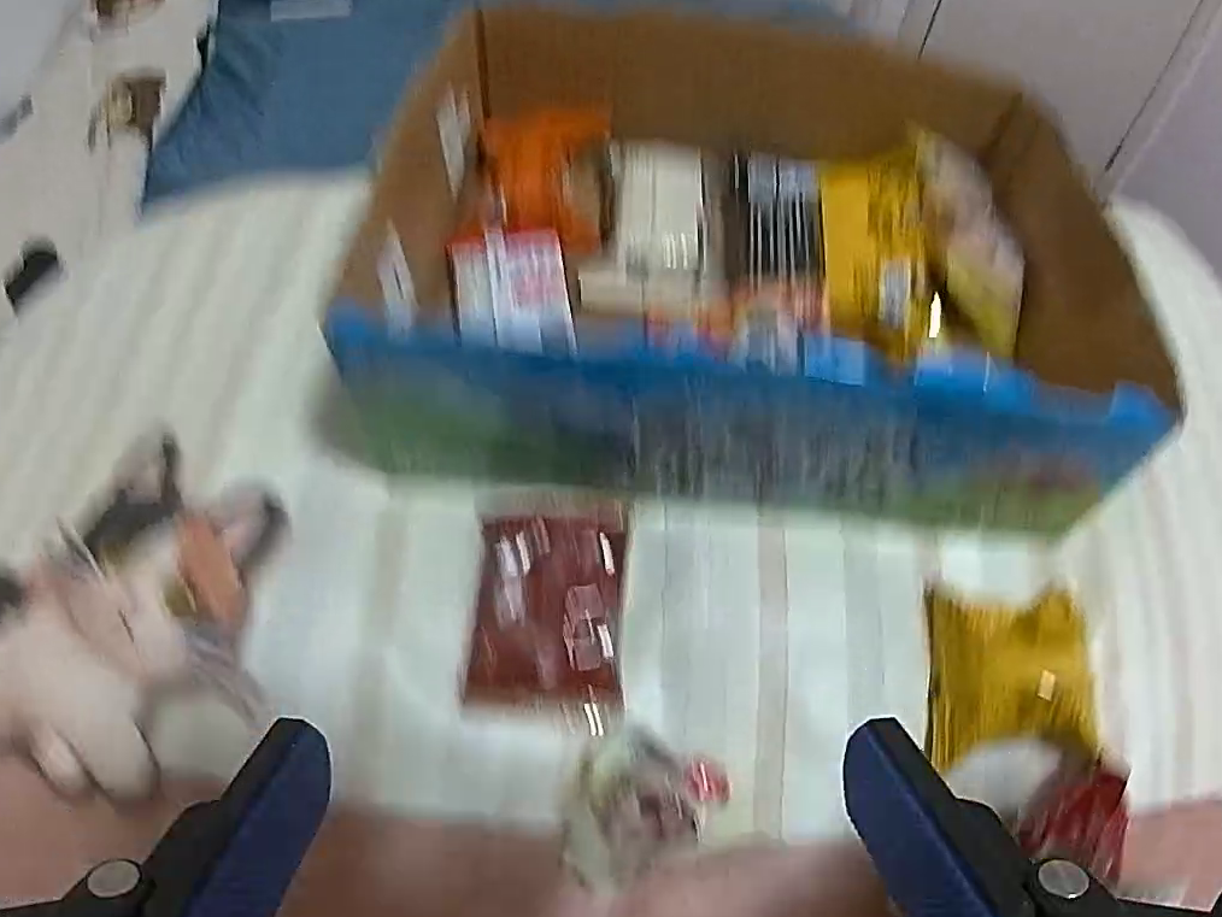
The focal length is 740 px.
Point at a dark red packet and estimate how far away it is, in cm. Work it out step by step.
Location: (548, 606)
Endpoints: (541, 706), (547, 515)
Span in the image = √((547 - 541)² + (706 - 515)²) = 191 px
True span ≈ 7.9 cm
Depth = focal length · true span / span in the image = 740 · 7.9 / 191 = 30.6 cm
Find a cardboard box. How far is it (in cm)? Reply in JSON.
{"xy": [747, 64], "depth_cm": 34.4}
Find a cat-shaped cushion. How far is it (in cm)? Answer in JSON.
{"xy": [72, 642], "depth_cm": 27.4}
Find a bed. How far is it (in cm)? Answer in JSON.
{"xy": [121, 377], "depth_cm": 32.7}
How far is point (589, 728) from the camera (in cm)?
27.9
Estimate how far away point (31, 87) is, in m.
0.794
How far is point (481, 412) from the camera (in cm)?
26.0
